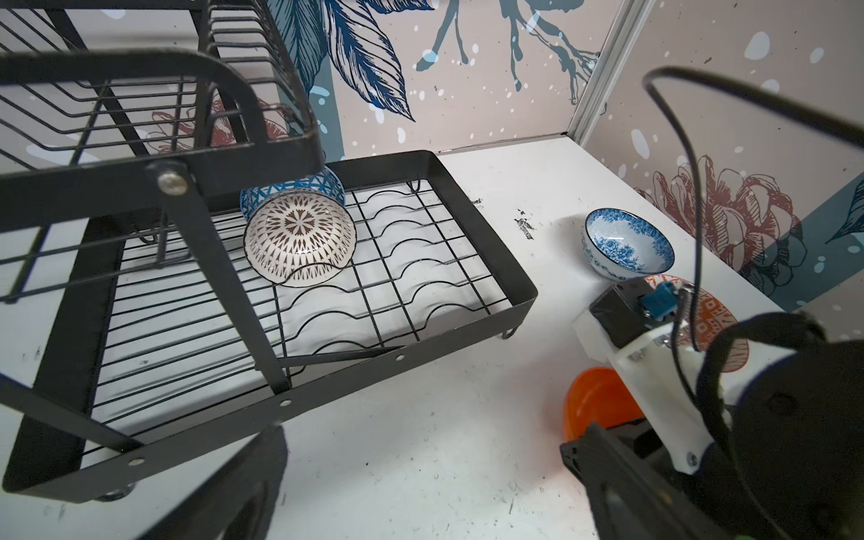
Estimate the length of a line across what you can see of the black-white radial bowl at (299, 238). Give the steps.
True span ≈ 10.4 cm
Edge pixels: (300, 189), (300, 286)
Span in the image = 286 − 189 = 97 px
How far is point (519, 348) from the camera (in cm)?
35.5
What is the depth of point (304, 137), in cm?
12.0
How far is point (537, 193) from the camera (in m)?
0.556
